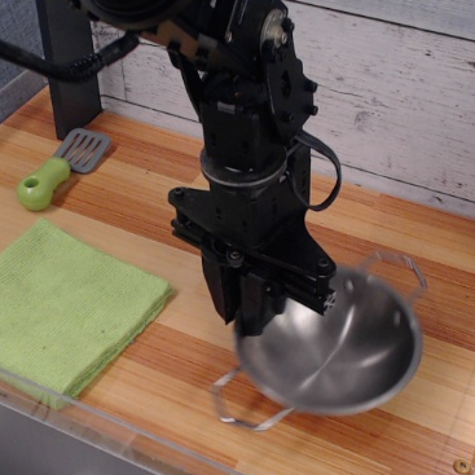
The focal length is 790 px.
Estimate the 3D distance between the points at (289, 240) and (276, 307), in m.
0.06
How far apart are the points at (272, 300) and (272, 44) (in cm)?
14.2
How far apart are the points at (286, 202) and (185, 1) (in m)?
0.16
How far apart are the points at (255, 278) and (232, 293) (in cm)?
4.2
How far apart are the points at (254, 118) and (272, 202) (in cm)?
5.5
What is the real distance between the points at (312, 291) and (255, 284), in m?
0.03
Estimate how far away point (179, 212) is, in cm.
42.3
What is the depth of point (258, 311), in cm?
40.7
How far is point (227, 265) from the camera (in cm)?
40.9
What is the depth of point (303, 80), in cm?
34.0
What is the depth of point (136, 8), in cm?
23.4
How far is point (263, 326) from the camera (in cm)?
41.7
